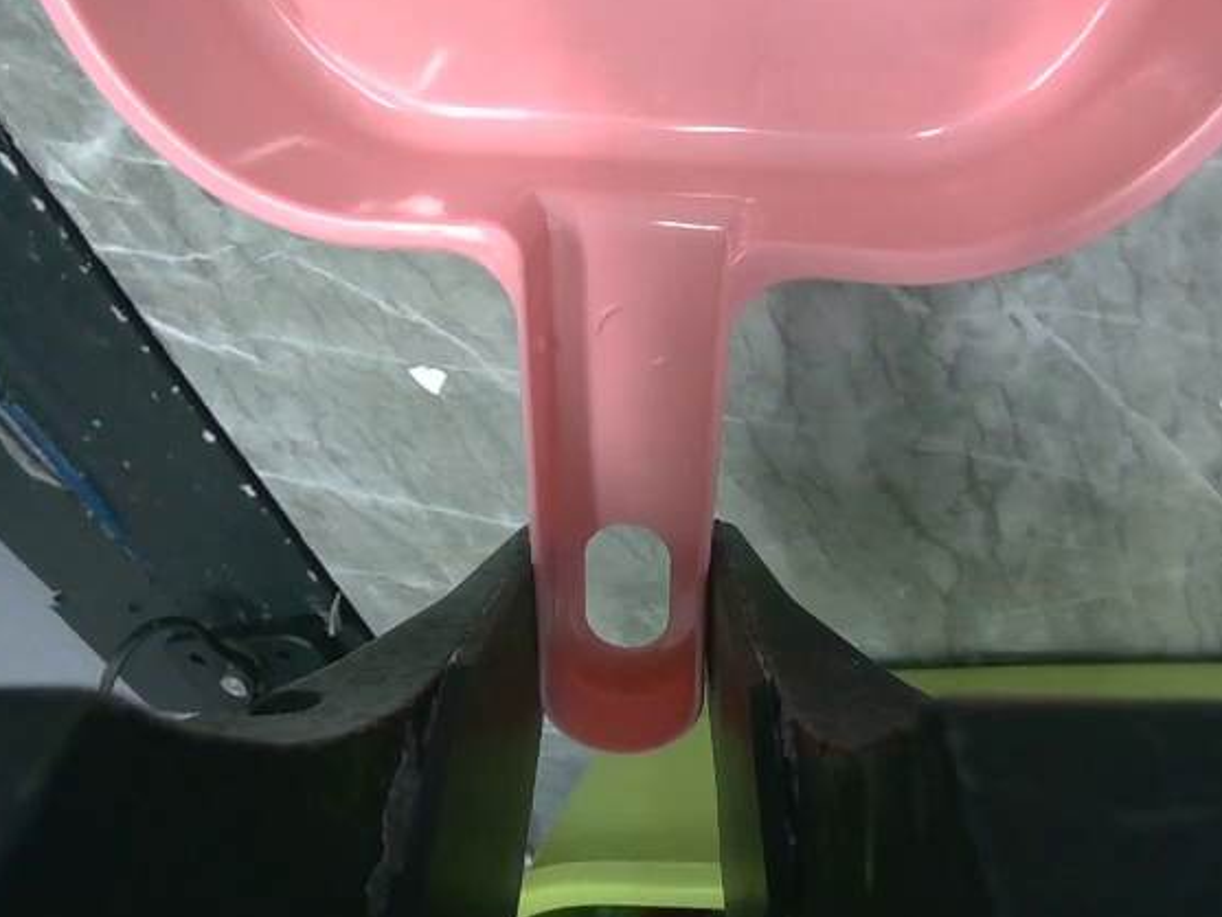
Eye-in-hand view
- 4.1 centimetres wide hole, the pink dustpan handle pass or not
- yes
